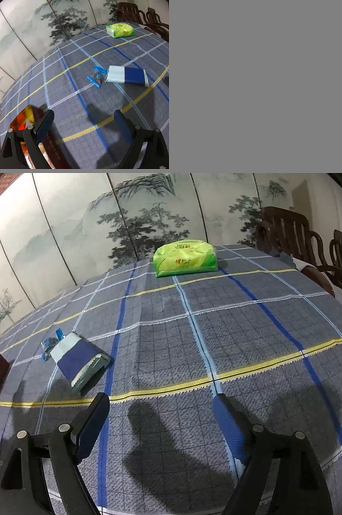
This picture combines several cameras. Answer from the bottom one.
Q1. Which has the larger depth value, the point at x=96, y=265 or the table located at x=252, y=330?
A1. the point at x=96, y=265

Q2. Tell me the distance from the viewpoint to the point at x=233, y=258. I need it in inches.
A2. The point at x=233, y=258 sits about 14.4 inches away.

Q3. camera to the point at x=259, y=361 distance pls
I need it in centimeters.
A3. Its depth is about 14.0 centimeters.

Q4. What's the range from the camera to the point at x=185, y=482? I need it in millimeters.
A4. Its depth is about 82 millimeters.

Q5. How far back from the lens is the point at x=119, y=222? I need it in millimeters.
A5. I'd estimate 749 millimeters.

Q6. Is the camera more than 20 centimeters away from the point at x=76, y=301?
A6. yes

